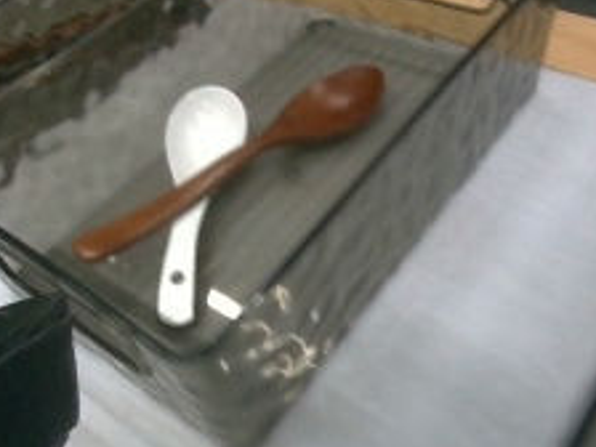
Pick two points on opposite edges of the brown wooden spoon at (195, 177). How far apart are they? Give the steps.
Actual size ≈ 17.2 cm
Edge pixels: (74, 240), (382, 81)
Size in pixels = √((382 - 74)² + (240 - 81)²) = 347 px
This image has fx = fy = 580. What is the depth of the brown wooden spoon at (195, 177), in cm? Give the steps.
Depth = focal length × actual size / size in pixels = 580 × 17.2 / 347 = 28.7 cm
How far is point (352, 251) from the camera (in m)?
0.20
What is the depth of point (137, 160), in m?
0.30
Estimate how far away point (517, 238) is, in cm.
25.4
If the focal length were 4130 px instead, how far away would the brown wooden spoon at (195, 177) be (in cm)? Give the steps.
Depth = focal length × actual size / size in pixels = 4130 × 17.2 / 347 = 204.7 cm
